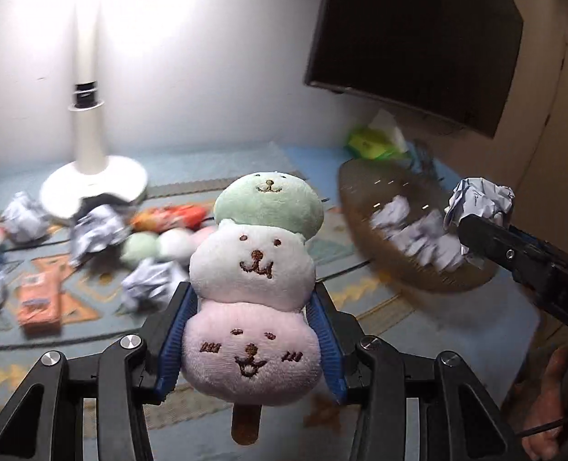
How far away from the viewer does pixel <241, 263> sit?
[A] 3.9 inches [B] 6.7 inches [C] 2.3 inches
A
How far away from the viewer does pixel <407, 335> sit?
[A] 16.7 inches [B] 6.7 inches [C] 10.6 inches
C
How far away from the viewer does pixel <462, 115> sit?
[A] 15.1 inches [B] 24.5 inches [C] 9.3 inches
B
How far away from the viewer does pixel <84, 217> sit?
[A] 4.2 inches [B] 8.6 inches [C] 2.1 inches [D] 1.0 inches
B
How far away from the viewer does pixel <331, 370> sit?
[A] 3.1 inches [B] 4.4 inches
A
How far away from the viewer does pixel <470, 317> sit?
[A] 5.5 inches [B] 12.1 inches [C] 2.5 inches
B
